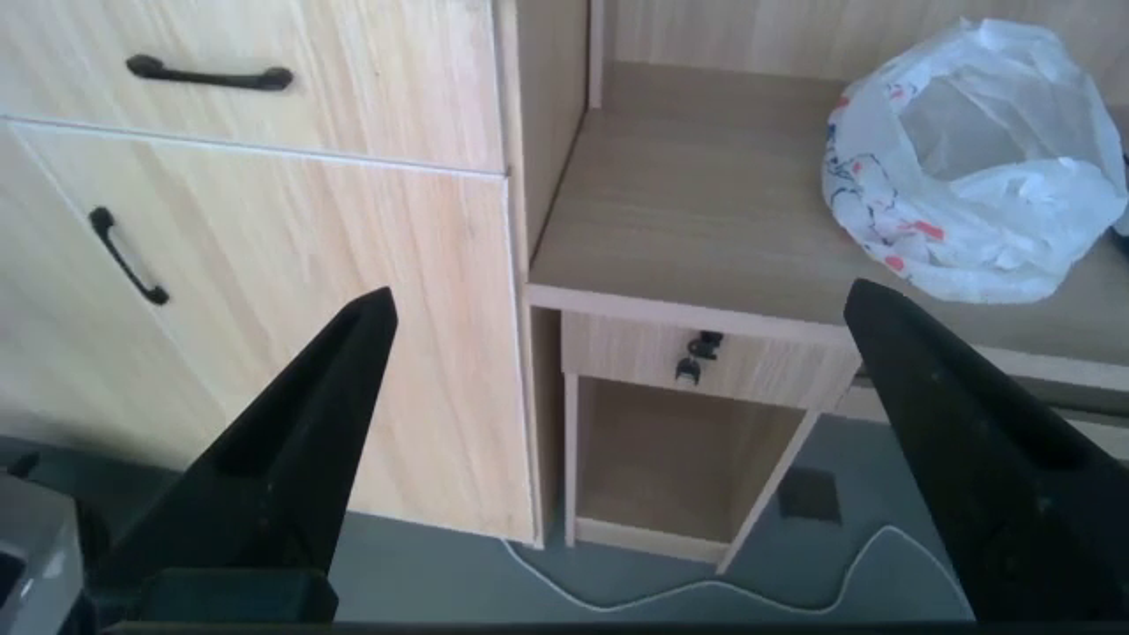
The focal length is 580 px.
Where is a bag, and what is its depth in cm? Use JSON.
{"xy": [927, 194], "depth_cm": 47.2}
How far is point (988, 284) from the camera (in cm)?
49.6
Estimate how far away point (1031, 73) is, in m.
0.582
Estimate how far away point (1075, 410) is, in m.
0.543
